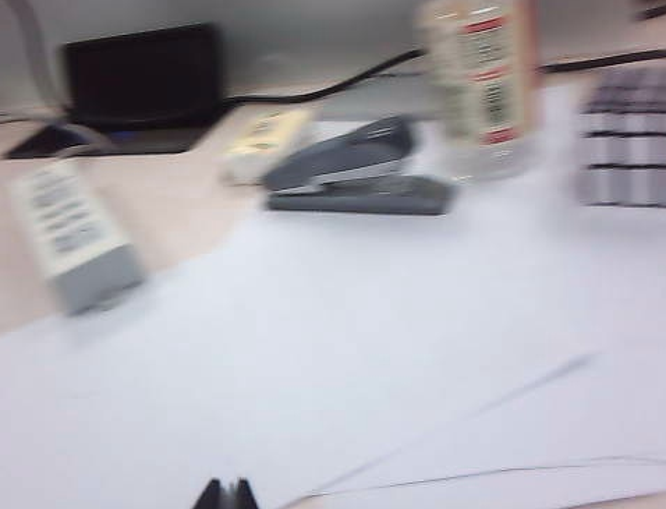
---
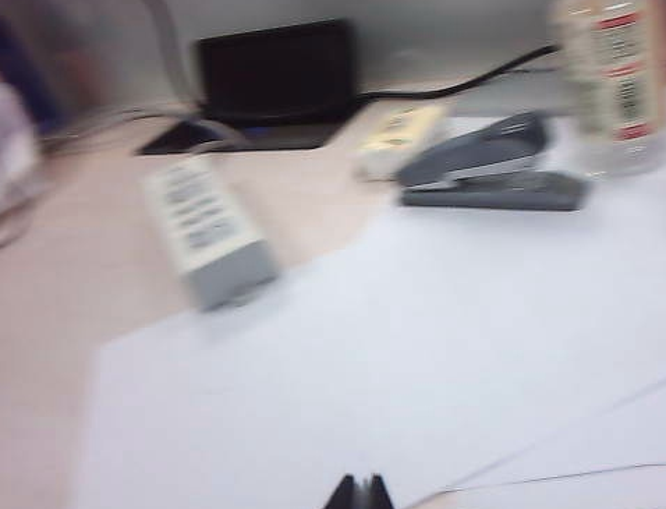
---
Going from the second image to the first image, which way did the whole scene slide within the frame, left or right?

left

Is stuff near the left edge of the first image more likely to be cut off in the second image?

no

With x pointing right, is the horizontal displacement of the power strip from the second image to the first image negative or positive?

negative

